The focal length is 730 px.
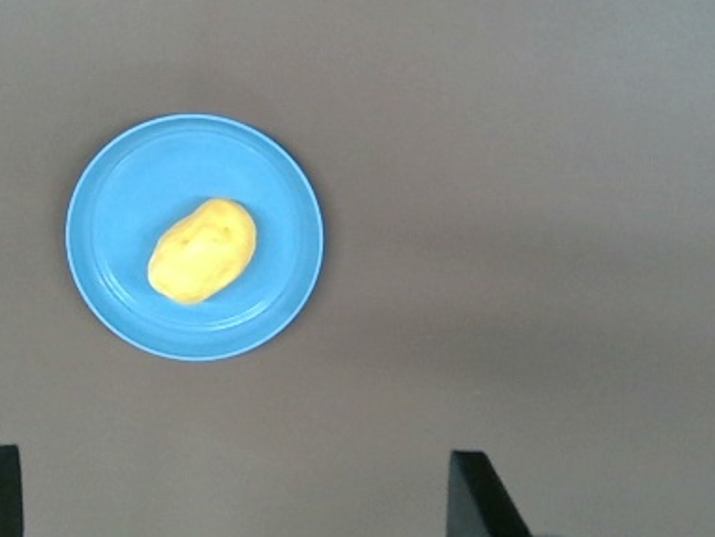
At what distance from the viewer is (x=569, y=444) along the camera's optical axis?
0.668m

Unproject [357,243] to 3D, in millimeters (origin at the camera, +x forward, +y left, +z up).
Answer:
(592, 1, 21)

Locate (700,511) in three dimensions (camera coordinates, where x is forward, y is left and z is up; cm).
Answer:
(70.1, -30.5, -21.6)

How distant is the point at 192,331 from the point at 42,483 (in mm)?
203

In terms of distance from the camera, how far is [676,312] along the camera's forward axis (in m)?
0.638

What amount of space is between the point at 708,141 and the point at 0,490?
592mm

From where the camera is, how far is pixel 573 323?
0.633m

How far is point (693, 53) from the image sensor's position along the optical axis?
572mm

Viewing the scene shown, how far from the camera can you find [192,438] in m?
0.633

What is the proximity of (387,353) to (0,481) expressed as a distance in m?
0.498

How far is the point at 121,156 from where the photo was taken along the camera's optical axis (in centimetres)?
54.1

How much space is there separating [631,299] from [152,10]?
0.451 metres

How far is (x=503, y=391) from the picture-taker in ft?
2.122

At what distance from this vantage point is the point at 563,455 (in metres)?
0.671

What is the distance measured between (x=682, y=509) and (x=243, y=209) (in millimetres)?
479

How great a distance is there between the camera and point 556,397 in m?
0.652

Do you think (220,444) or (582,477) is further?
(582,477)

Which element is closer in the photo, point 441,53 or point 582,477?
point 441,53

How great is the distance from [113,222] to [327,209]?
17.0 centimetres

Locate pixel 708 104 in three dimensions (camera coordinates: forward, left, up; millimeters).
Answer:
(586, -275, 130)

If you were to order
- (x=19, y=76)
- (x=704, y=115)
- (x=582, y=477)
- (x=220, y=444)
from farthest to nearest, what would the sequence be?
(x=582, y=477)
(x=220, y=444)
(x=704, y=115)
(x=19, y=76)

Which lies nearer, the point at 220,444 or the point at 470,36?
the point at 470,36

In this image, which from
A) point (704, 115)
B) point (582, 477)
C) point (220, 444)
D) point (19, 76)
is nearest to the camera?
point (19, 76)
